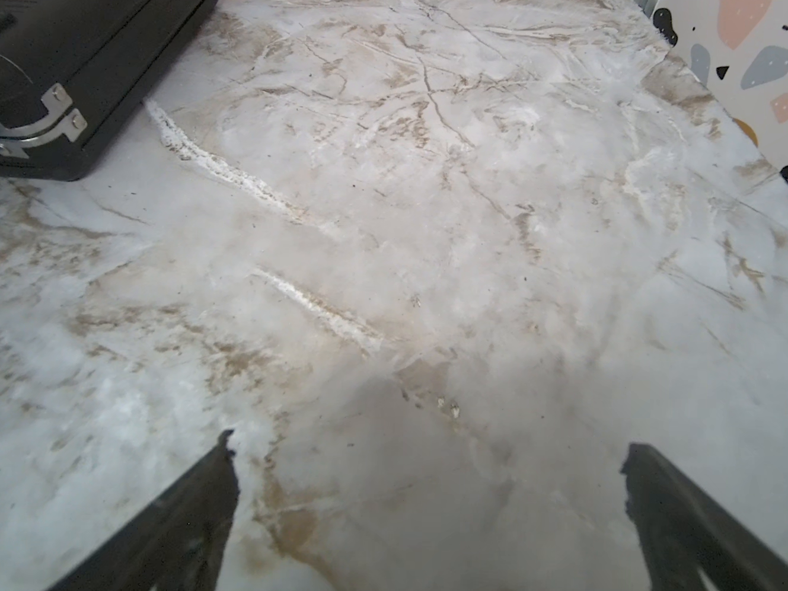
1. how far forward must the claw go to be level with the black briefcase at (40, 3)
~0.15 meters
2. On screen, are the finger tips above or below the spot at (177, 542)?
above
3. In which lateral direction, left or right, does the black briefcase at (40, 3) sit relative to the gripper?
left
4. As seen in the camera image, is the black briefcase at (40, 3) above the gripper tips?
yes
